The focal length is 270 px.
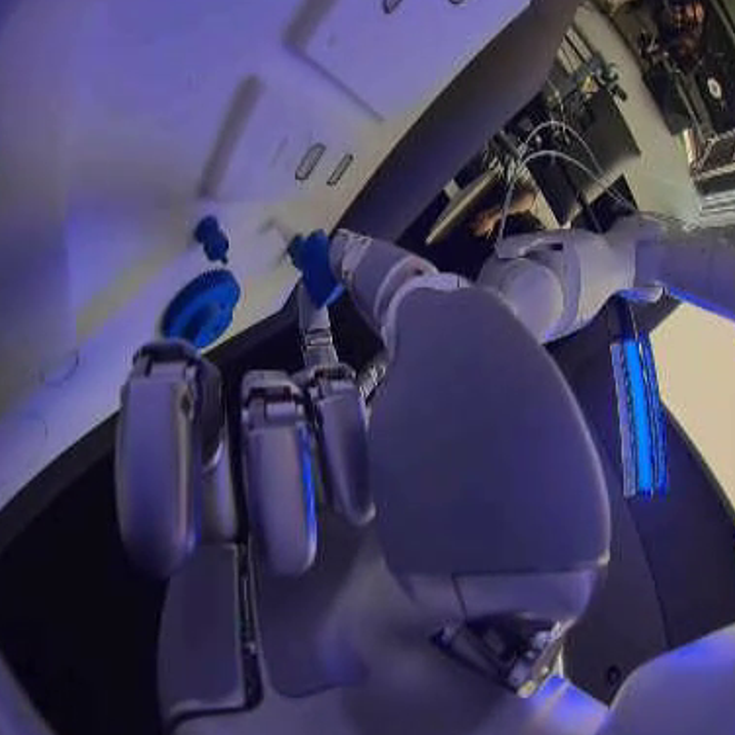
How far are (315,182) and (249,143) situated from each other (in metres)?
0.074

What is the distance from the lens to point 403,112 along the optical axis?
0.536 feet

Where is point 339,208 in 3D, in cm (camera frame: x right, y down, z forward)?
(-2.9, -12.5, 24.0)

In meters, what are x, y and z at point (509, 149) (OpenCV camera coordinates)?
(0.652, -0.803, 0.937)

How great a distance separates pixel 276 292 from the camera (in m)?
0.292

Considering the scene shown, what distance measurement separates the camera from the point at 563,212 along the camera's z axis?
2.944 ft

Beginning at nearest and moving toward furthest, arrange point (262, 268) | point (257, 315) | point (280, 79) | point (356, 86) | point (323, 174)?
point (280, 79), point (356, 86), point (323, 174), point (262, 268), point (257, 315)

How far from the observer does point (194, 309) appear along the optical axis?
152mm

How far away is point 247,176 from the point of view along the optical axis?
0.110 meters

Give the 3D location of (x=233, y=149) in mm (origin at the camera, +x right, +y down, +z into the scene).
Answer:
(-60, -75, 91)

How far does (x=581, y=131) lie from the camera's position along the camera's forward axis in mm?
747

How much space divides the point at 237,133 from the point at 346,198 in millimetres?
160

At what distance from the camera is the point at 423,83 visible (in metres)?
0.143

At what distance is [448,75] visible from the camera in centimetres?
15.2

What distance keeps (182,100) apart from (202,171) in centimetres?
3.5

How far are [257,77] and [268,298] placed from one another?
22.3cm

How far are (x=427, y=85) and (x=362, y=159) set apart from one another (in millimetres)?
71

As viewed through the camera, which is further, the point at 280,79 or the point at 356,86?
the point at 356,86

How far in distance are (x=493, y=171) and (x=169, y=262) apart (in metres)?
1.580

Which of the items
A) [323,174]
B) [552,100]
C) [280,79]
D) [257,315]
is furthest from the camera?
[552,100]

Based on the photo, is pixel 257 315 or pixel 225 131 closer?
pixel 225 131

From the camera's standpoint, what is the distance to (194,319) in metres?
0.160
